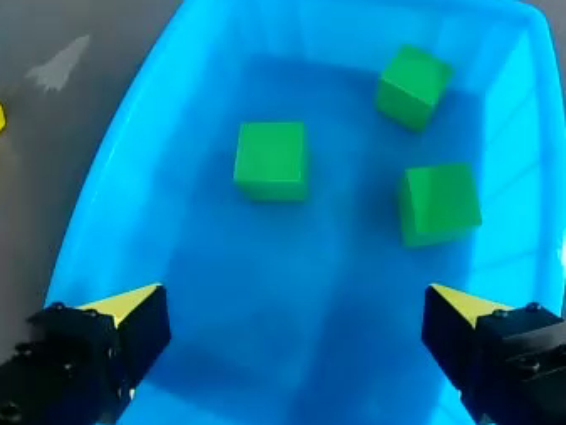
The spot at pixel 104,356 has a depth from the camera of seven centimetres.
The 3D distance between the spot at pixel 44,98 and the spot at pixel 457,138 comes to thirty-one centimetres.
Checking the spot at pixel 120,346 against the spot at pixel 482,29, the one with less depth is the spot at pixel 120,346.
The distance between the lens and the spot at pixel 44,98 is twenty-four centimetres.
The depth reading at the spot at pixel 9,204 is twenty-two centimetres.
